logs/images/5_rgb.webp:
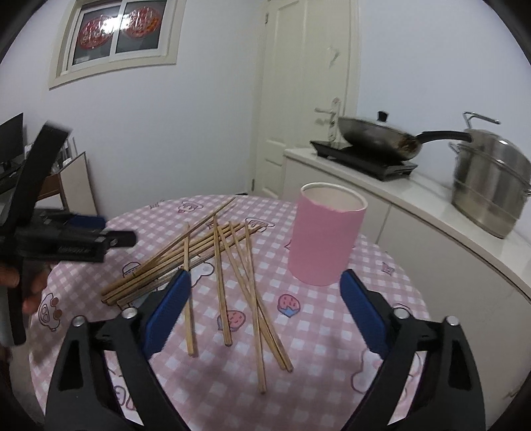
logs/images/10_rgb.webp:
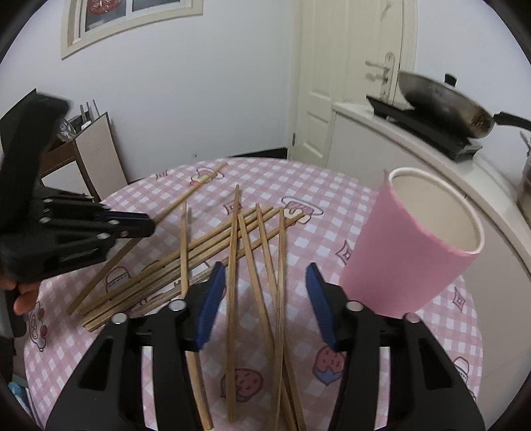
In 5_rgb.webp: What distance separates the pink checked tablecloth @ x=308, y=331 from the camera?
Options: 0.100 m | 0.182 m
0.182 m
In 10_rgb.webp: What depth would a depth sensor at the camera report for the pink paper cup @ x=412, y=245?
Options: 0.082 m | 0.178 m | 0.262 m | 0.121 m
0.082 m
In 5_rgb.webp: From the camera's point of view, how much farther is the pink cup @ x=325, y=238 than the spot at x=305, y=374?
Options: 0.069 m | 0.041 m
0.069 m
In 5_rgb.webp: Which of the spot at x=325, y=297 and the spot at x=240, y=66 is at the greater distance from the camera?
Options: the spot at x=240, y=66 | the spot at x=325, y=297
the spot at x=240, y=66
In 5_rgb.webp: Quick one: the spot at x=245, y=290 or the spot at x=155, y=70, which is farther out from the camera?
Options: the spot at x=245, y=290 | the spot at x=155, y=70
the spot at x=155, y=70
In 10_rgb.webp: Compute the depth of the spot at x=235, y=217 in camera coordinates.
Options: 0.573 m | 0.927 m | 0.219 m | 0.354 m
0.219 m
